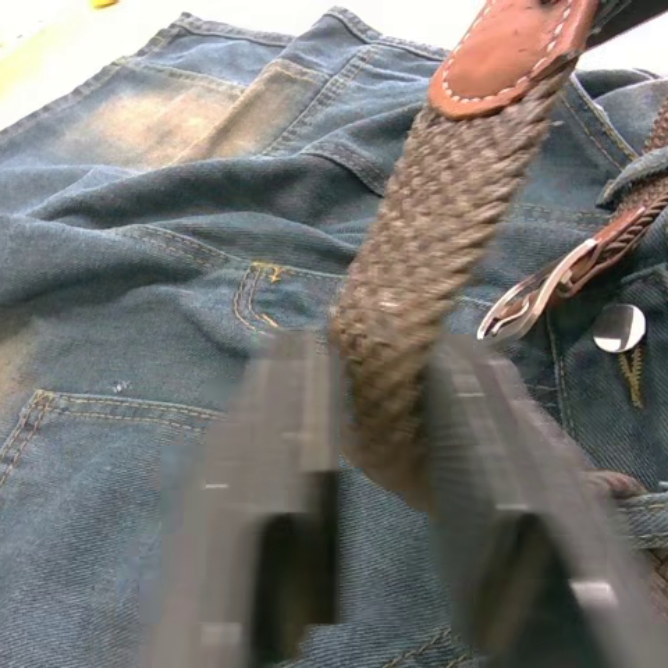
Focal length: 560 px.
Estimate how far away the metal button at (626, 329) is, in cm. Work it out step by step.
Actual size ≈ 1.6 cm
Endpoints: (593, 329), (645, 329)
Apparent size = 645 - 593 = 52 px
Distance from the camera = focal length · actual size / apparent size = 560 · 1.6 / 52 = 17.2 cm
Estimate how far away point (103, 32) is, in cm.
55.1
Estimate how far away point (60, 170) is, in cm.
36.0
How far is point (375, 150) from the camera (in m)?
0.30
